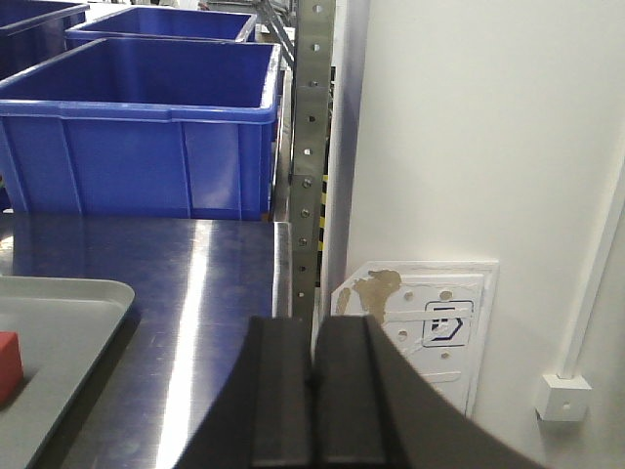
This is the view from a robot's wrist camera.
Based on the hand-eye camera, up or down to aim at the red block seen at (8, 363)? Reply in plain English.
Answer:
For pointing at the red block seen at (8, 363), the required shift in the wrist image is down.
Along the approach direction, how far is the tray seen at (68, 313) past the fingertips? Reply in plain English.
Answer:
In the pointing direction, the distance still to close between the jaws and the tray seen at (68, 313) is 237 millimeters.
What's the distance from my viewpoint to the red block seen at (8, 363)? Reply in plain English.
Answer:
Looking through the camera, the red block seen at (8, 363) is about 299 millimeters away.
